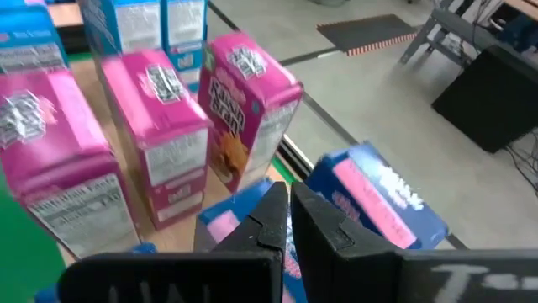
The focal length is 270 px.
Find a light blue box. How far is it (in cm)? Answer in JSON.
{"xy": [122, 21], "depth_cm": 21.5}
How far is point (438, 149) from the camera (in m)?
1.982
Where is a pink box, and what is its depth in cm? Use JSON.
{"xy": [163, 123], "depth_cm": 14.6}
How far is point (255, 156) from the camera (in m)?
0.227
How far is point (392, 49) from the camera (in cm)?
273.4
